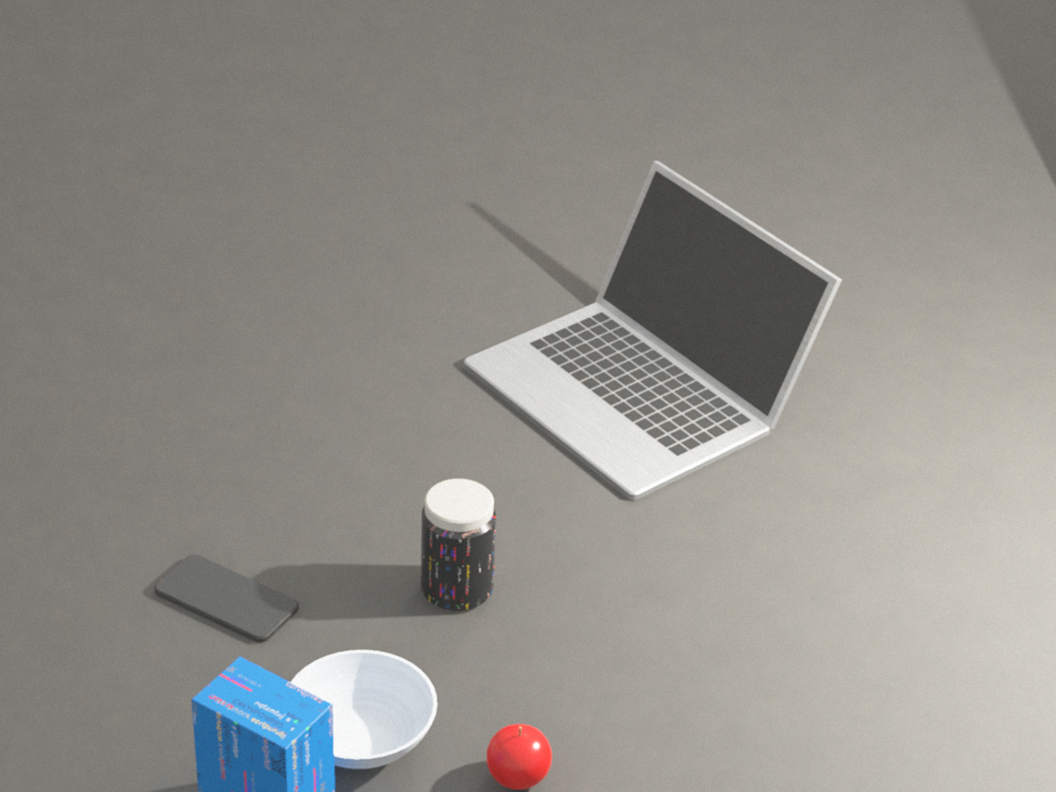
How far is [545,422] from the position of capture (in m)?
2.515

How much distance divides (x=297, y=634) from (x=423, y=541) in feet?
0.513

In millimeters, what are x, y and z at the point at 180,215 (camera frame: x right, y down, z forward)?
(-442, -230, 2855)

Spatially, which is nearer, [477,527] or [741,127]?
[477,527]

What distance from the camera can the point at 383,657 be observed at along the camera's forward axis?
2155mm

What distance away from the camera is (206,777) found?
2004 mm

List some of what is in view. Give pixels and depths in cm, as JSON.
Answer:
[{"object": "phone", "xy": [226, 597], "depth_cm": 226.9}, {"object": "laptop", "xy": [670, 343], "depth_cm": 262.8}]

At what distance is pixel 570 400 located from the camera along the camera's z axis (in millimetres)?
2550

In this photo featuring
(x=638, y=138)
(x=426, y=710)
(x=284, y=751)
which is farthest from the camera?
(x=638, y=138)

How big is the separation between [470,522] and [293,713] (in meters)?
0.337

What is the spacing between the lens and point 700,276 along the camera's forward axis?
2596 mm

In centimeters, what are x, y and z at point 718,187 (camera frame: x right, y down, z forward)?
(25.2, -27.6, 295.8)

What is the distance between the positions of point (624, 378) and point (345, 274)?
401 millimetres

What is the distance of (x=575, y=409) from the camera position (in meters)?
2.537

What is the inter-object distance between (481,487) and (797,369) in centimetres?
44.7

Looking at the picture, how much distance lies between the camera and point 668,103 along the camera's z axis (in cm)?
313.3

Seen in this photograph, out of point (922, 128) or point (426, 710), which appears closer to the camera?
point (426, 710)

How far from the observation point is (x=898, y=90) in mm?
3188
